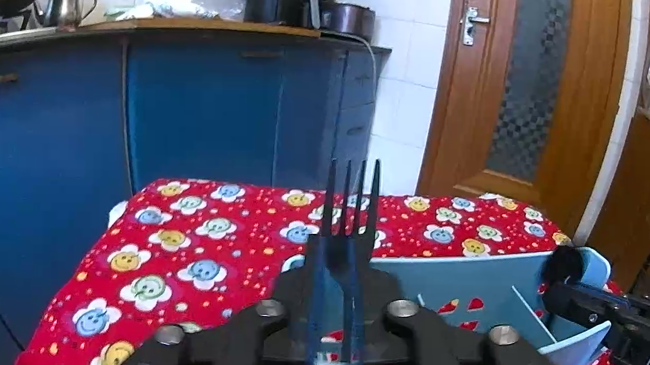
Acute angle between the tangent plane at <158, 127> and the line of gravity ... 0 degrees
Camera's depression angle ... 24 degrees
